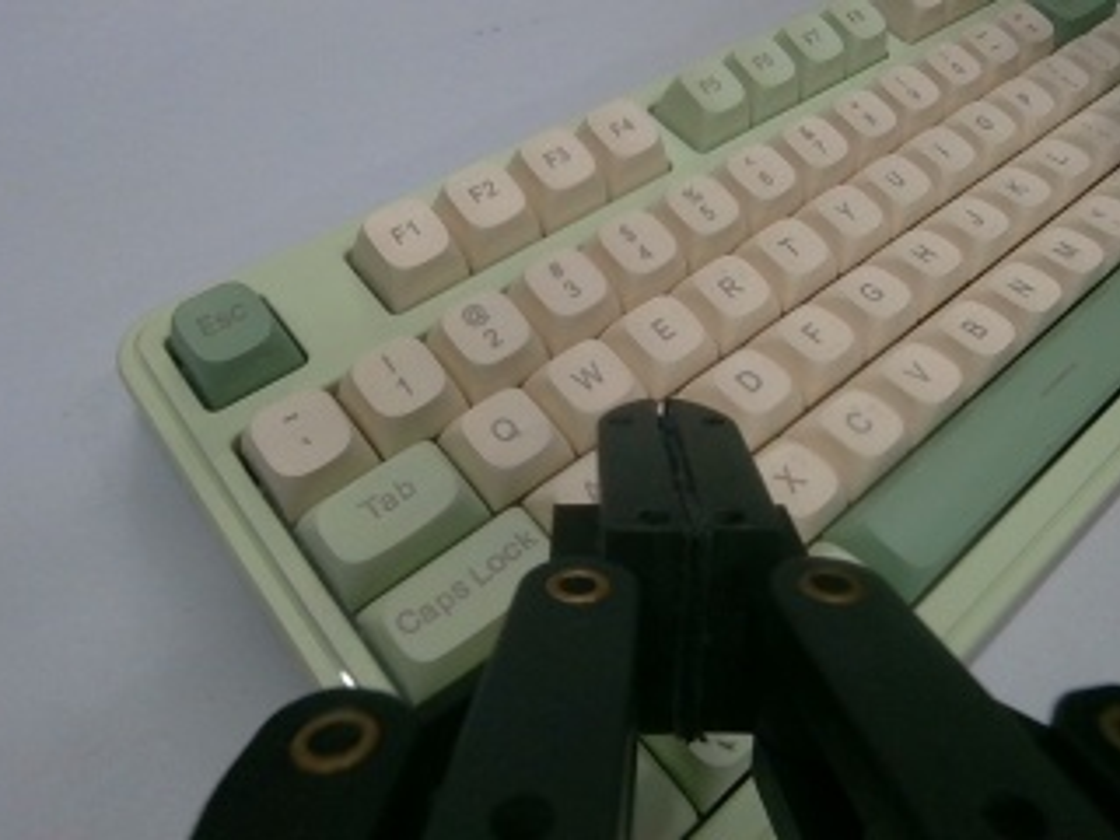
1. Do you know how wide the green Esc key is? I need it in centimeters.
1.7 centimeters
